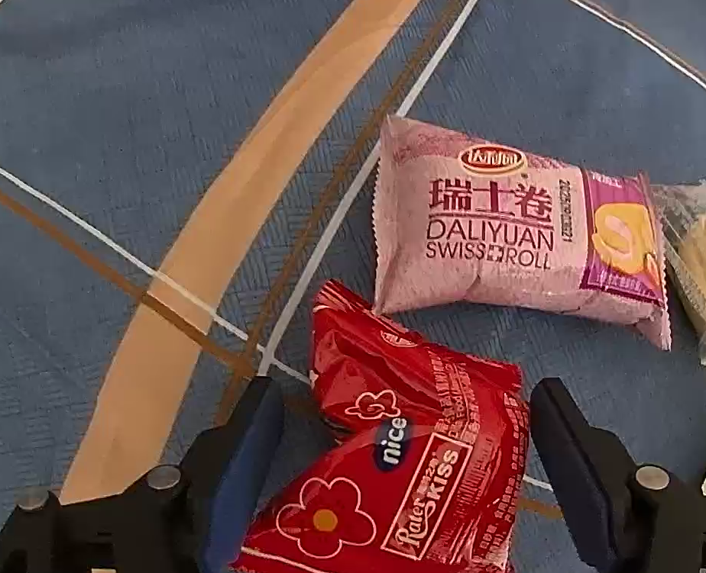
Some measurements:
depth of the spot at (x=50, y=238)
~0.132 metres.
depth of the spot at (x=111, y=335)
~0.128 metres.
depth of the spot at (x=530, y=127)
~0.164 metres.
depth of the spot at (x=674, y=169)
~0.169 metres.
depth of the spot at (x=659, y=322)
~0.119 metres.
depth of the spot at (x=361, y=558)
~0.083 metres.
